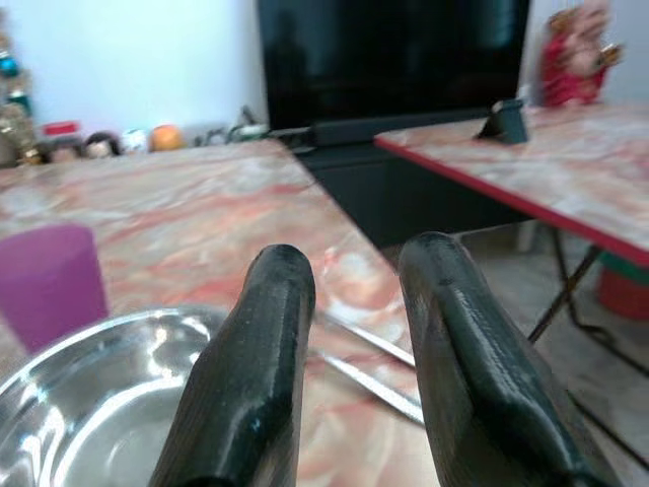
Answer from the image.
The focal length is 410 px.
Q: distance between the bowl located at 91,405 and the spot at pixel 115,323?
(a) 3.4 centimetres (b) 4.9 centimetres
-> b
Is the camera closer to the bowl located at 91,405 than to the spot at pixel 579,138?
(a) Yes (b) No
-> a
If I'm looking through this camera, how far away is the spot at pixel 15,311?
(a) 26.8 centimetres (b) 47.4 centimetres (c) 83.7 centimetres
-> a
How far off is the spot at pixel 115,323 from whoever took this picture?
(a) 98.2 centimetres (b) 50.5 centimetres (c) 26.0 centimetres (d) 13.3 centimetres
-> c
Let me know the depth of the spot at pixel 469,302.
(a) 11.2 centimetres (b) 4.3 centimetres (c) 2.6 centimetres (d) 6.9 centimetres
-> d
Identify whichever of the spot at pixel 537,163 and the spot at pixel 5,435 lies farther from the camera.
(a) the spot at pixel 5,435 (b) the spot at pixel 537,163
-> b
Distance between the spot at pixel 537,163 and the spot at pixel 15,311 please
(a) 69.9 centimetres (b) 42.7 centimetres
-> a
The spot at pixel 605,150 to the spot at pixel 579,138, how far?
(a) 4.8 centimetres (b) 48.0 centimetres (c) 22.2 centimetres (d) 10.3 centimetres
-> d
